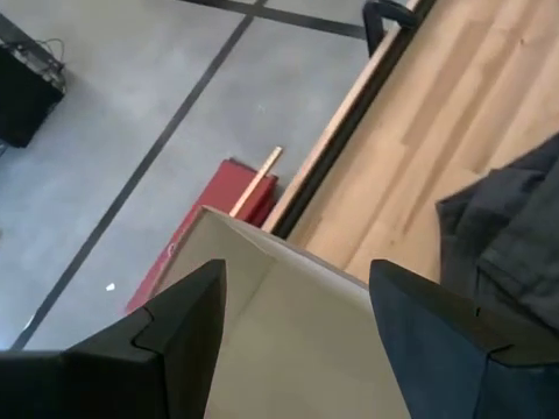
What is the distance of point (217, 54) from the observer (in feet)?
6.683

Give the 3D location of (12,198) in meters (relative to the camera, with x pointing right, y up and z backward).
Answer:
(-1.631, 0.067, -2.238)

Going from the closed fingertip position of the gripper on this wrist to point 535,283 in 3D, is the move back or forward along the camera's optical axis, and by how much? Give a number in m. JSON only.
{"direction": "forward", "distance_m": 0.258}

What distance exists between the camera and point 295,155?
1.624 meters

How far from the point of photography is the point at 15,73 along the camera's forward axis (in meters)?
2.207

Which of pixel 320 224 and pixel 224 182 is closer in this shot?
pixel 320 224

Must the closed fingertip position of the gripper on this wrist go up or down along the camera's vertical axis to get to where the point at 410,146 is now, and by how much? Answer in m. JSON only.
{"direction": "up", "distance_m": 0.108}

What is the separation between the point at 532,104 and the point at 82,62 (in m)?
2.739

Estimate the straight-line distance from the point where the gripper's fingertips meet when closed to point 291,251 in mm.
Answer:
201

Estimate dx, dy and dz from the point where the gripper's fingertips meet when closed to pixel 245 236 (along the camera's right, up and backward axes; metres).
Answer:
(-0.042, -0.008, -0.273)

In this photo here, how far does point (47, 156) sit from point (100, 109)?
1.457ft

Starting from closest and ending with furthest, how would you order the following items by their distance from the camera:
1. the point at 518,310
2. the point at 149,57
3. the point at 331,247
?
1. the point at 518,310
2. the point at 331,247
3. the point at 149,57

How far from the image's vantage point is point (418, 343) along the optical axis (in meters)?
0.080

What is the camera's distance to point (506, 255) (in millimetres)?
389

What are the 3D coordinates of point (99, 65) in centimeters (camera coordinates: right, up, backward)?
(-116.7, 93.2, -240.6)

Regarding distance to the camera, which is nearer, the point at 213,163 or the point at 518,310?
the point at 518,310

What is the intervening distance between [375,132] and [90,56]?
8.383 ft

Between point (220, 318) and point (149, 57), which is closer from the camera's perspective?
point (220, 318)

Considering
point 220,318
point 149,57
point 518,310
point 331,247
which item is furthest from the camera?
point 149,57

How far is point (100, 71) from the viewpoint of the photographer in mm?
2380

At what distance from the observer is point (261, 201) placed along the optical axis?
1.481m

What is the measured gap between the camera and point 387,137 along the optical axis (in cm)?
54.7

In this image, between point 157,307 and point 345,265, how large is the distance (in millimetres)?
449

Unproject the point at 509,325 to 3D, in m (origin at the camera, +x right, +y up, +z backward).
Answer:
(0.041, -0.021, -0.068)

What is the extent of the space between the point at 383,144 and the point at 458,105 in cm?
11.2

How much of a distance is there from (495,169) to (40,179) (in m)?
2.439

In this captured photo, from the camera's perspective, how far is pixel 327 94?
1.677 meters
